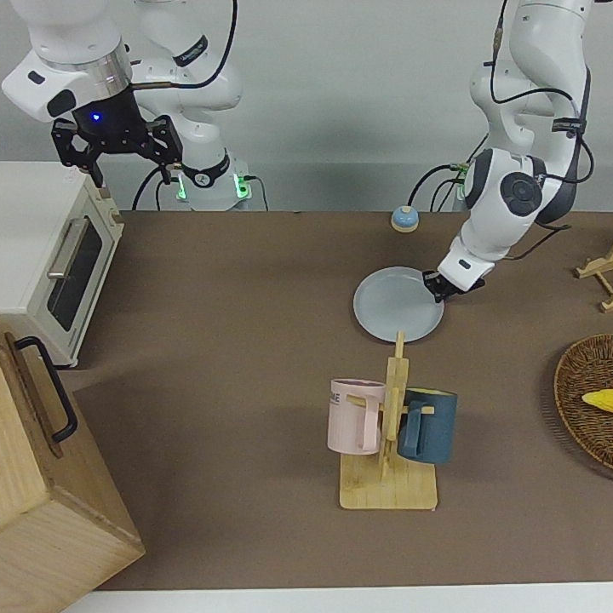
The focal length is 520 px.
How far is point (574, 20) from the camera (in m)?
0.78
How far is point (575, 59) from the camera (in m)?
0.81
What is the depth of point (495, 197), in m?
0.78
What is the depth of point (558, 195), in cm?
85.1
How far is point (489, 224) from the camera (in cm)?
80.2
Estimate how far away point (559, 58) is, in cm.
80.0
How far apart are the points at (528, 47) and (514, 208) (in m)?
0.26
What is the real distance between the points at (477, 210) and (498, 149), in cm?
11.6
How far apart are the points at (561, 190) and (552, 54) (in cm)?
20.6
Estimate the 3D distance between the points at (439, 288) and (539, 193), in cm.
31.0
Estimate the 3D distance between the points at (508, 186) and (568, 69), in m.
0.22
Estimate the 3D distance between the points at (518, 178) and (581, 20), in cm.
26.4
